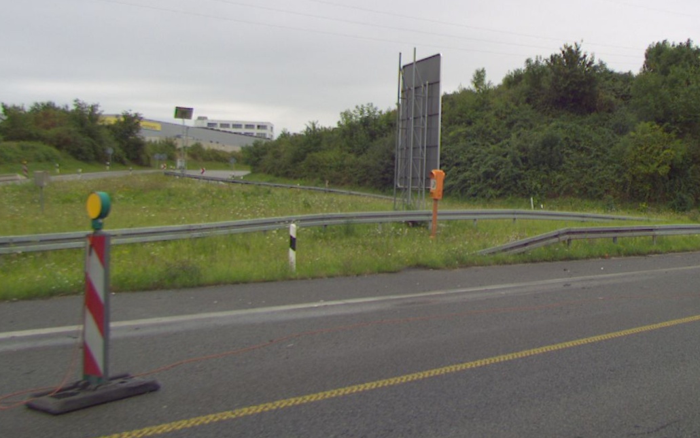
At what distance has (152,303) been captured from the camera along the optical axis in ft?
32.0

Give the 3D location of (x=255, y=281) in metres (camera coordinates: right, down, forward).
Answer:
(-1.58, 1.04, 11.98)

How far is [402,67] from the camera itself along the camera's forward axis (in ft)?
77.5

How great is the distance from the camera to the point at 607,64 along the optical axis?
6024 centimetres

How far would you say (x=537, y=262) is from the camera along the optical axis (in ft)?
50.1

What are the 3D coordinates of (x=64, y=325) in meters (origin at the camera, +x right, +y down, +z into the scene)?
(-3.13, 1.13, 8.05)

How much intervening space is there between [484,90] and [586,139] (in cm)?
1360

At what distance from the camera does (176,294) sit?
10513mm

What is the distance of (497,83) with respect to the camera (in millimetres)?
70298

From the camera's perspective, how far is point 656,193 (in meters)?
51.1

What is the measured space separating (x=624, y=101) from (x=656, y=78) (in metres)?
7.10

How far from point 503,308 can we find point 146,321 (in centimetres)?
444

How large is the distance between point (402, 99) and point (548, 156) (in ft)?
109

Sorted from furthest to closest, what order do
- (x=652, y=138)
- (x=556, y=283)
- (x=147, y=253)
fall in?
(x=652, y=138)
(x=147, y=253)
(x=556, y=283)

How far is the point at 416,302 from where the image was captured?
969 centimetres

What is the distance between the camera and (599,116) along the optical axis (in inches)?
2341

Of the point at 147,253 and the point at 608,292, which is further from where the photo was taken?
the point at 147,253

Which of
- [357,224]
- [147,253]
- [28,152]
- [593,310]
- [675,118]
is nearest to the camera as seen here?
[593,310]

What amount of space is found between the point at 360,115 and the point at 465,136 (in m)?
13.6

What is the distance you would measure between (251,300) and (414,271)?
463 cm

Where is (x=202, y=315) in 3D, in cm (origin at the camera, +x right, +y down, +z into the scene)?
(-177, 113, 861)

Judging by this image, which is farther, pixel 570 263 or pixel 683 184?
pixel 683 184

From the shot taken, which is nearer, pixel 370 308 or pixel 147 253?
pixel 370 308
